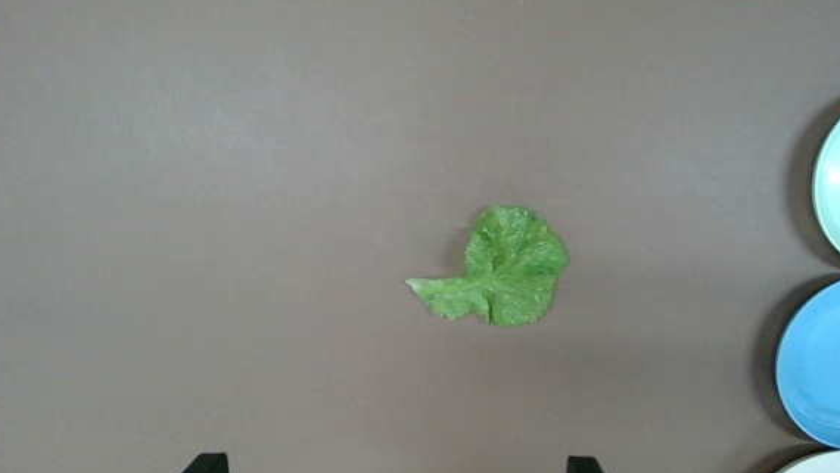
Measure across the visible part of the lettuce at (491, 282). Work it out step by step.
Physical span ≈ 14.6 cm
Opposite edges: (451, 319), (552, 228)
Span in pixels = √((552 − 451)² + (319 − 228)²) = 136 px
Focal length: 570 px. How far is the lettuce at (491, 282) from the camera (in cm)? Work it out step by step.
Depth = focal length × physical span / span in pixels = 570 × 14.6 / 136 = 61.2 cm
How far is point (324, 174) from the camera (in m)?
0.61
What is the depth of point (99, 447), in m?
0.65
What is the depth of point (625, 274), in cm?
62.7
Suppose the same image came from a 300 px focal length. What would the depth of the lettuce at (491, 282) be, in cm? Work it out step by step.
Depth = focal length × physical span / span in pixels = 300 × 14.6 / 136 = 32.2 cm
